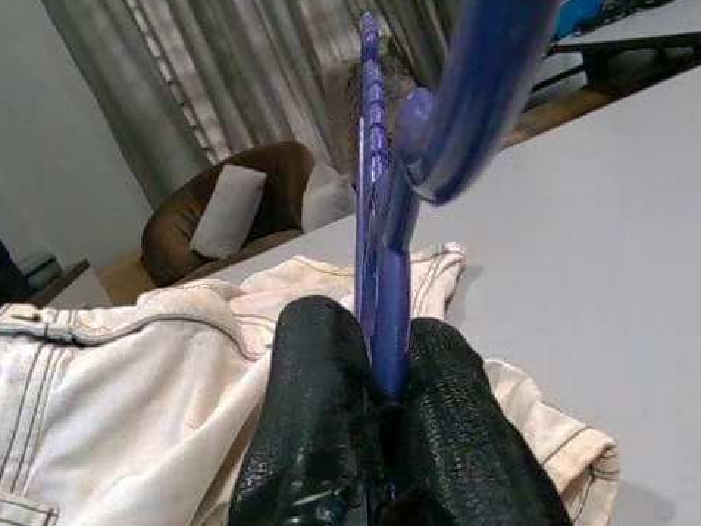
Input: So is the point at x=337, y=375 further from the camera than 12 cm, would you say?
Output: no
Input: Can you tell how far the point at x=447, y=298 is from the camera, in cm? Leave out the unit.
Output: 42.3
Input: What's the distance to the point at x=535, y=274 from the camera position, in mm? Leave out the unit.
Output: 411
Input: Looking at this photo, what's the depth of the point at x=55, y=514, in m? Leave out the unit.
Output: 0.231
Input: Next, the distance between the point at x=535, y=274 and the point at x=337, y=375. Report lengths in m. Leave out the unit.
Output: 0.362
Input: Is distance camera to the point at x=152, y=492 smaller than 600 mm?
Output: yes
